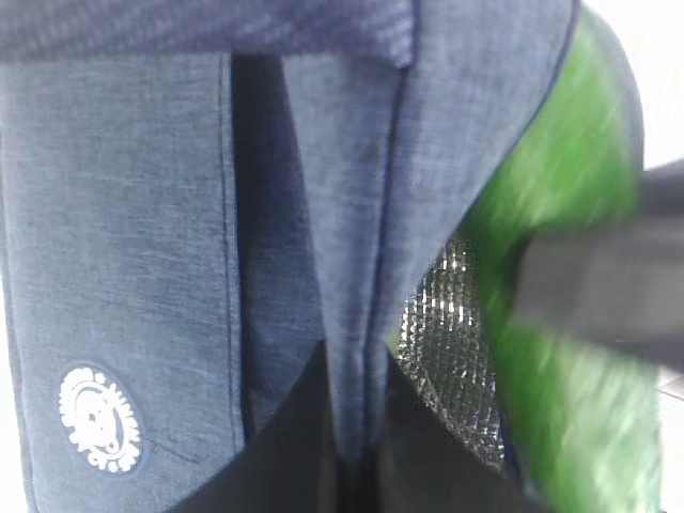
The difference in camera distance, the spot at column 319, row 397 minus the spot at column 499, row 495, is 26 mm.
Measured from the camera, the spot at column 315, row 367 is 102 mm away.
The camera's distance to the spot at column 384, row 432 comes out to 81 mm.
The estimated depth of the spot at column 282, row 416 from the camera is 85 mm.
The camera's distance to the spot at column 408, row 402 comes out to 89 mm.
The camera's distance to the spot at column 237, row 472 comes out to 70 mm.
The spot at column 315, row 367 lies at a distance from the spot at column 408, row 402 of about 21 mm.
